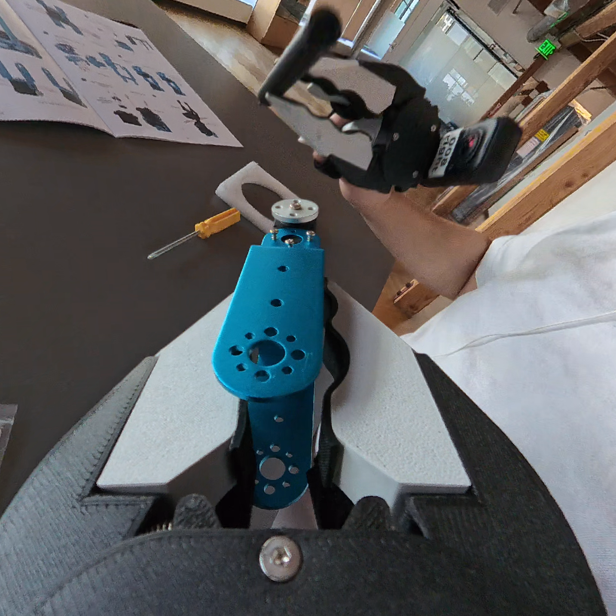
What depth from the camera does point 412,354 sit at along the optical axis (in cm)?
9.5

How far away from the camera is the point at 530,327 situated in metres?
0.282

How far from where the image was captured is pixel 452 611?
4.5 centimetres

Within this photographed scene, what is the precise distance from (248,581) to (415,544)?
0.082 feet

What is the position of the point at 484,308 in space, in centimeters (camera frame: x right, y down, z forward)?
(16.4, 0.2, 33.4)

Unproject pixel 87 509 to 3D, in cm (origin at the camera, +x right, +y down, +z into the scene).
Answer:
(-3.8, 3.5, 5.7)

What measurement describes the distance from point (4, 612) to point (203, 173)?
0.452 m

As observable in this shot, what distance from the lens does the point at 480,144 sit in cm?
26.6

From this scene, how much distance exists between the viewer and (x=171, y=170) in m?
0.399

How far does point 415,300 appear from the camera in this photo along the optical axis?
9.274ft

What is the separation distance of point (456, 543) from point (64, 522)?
65 mm

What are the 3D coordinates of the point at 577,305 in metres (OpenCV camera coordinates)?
(0.202, -0.001, 0.271)

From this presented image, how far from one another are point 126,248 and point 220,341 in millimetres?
259

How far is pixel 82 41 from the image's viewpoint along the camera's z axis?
0.453m

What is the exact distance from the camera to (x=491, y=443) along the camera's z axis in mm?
72

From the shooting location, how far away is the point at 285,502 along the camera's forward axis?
0.100 metres

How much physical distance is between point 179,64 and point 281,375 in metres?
0.707
